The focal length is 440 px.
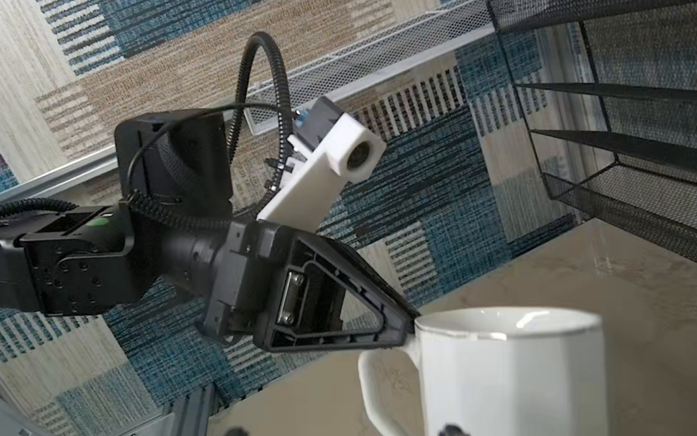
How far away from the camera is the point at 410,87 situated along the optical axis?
0.711 meters

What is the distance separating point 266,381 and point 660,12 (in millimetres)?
783

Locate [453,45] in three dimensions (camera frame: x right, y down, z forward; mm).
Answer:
(153, -235, 637)

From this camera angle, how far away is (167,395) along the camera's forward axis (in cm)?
76.7

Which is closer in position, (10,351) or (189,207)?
(189,207)

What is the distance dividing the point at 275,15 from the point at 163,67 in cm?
17.9

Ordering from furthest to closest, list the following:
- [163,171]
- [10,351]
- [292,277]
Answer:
[10,351], [163,171], [292,277]

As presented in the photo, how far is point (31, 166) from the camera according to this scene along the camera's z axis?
628mm

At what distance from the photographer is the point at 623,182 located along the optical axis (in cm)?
68.6

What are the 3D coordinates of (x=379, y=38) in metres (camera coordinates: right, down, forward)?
(0.045, -0.246, 0.641)

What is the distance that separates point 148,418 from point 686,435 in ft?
2.501

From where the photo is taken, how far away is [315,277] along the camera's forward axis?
262mm

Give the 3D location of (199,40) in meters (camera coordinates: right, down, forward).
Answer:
(-0.217, -0.242, 0.631)

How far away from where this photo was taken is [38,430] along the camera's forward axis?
0.409m

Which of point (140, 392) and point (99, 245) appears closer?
point (99, 245)

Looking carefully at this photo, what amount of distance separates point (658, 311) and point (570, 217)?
317mm

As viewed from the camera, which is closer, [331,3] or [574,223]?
[331,3]

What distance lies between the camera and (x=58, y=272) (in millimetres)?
310

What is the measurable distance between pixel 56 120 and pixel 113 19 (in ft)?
0.510

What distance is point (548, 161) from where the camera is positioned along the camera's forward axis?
78.2 cm

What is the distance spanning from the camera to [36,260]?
312mm

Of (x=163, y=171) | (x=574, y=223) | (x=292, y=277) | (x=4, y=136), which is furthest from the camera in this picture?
(x=574, y=223)

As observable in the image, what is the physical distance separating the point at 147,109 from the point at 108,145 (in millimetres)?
77
